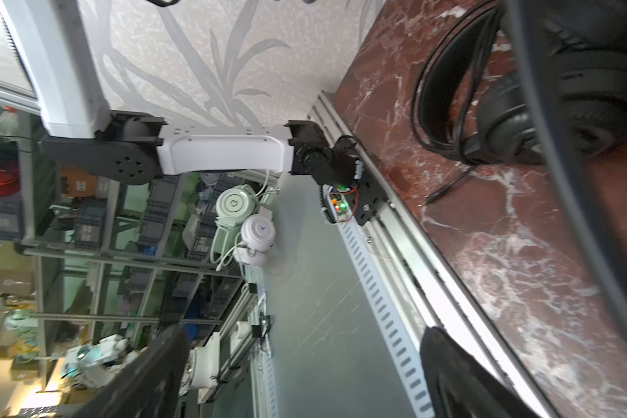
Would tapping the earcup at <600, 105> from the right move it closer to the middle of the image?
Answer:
Yes
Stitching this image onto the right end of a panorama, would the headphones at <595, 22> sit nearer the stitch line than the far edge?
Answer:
No
